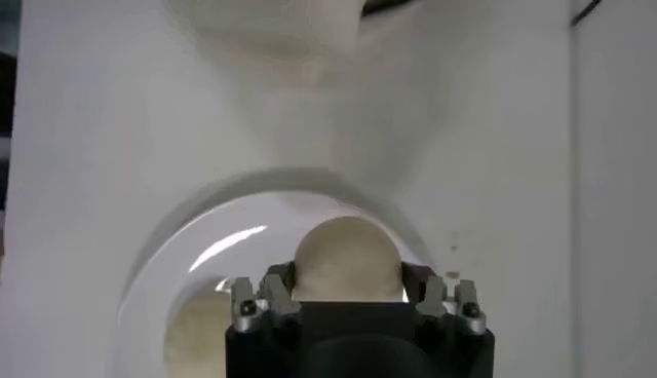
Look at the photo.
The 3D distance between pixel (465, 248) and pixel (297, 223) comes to 0.189 m.
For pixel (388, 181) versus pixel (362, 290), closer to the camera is pixel (362, 290).
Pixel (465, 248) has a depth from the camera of 0.371 m.
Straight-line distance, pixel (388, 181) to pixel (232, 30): 0.227 m.
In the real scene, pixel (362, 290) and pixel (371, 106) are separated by 0.215 m, point to point.
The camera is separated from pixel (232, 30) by 0.347 m.
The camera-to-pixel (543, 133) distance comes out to 0.386 m.
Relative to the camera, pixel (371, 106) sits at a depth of 0.361 m.
